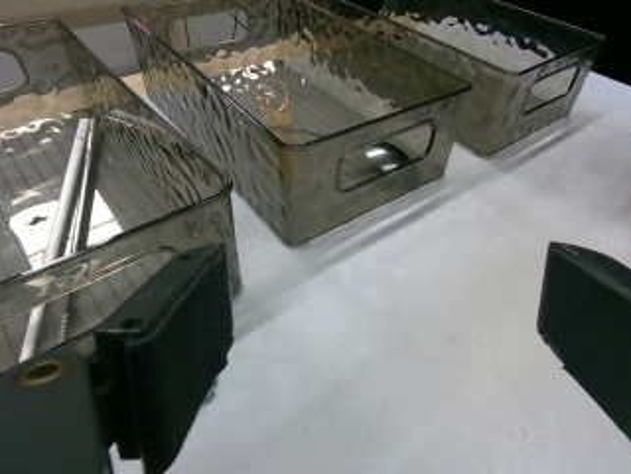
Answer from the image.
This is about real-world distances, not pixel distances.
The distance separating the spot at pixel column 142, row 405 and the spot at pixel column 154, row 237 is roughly 5.0 inches.
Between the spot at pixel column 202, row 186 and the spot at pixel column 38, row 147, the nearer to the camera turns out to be the spot at pixel column 202, row 186.
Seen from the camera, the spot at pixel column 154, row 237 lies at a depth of 7.3 inches.
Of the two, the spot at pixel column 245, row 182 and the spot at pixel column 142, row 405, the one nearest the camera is the spot at pixel column 142, row 405.
